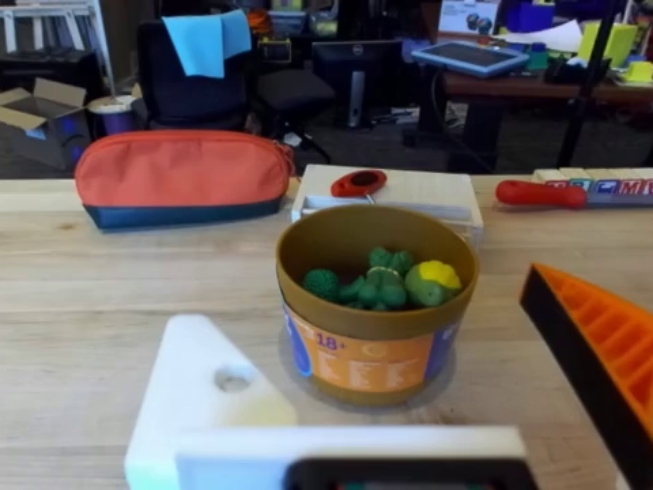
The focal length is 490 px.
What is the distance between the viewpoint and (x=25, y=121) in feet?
8.668

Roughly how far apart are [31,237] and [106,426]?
0.297 metres

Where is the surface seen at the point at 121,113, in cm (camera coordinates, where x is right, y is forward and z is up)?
(-117.0, 277.3, 75.0)

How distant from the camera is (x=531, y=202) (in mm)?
602

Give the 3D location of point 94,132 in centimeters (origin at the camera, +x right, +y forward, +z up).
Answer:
(-139.0, 289.5, 67.2)

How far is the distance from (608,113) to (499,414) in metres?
3.728

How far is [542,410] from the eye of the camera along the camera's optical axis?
0.364m

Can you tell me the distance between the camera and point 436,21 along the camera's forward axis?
211.7 centimetres

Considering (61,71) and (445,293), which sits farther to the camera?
(61,71)

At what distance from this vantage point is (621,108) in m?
3.428

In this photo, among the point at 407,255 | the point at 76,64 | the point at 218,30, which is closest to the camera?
the point at 407,255

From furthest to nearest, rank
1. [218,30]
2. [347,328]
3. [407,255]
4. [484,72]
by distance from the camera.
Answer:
[218,30]
[484,72]
[407,255]
[347,328]

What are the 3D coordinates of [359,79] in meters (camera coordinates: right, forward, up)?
(0.211, 3.214, 1.062)

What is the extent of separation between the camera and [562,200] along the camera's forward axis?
0.607m

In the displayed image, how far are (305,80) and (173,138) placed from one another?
220.0cm

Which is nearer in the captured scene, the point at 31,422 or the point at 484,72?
the point at 31,422

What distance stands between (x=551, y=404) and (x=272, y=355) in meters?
0.210

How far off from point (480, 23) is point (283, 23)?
75.08 inches

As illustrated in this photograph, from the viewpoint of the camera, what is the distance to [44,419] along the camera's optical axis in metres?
0.338

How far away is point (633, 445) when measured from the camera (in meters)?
0.116

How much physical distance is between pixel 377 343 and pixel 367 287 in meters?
0.049

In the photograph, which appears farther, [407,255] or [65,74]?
[65,74]

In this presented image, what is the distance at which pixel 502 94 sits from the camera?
1.451 meters
